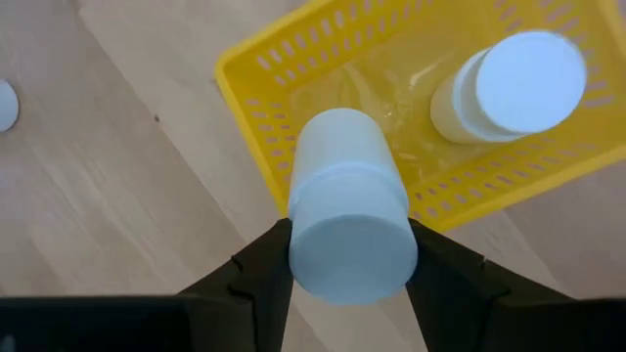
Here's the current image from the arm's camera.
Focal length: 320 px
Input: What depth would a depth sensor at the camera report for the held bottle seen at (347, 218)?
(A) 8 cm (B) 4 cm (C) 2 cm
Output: A
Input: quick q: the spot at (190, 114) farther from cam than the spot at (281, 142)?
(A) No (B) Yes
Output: B
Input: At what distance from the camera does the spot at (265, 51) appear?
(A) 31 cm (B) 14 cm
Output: B
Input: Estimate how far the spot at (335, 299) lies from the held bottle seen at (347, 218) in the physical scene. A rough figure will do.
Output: 3 cm
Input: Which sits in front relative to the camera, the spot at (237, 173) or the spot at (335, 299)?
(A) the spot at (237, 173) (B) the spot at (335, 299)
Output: B
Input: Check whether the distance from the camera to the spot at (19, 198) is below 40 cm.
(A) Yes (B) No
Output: A
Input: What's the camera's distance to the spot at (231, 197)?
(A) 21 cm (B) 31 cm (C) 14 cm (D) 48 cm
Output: A
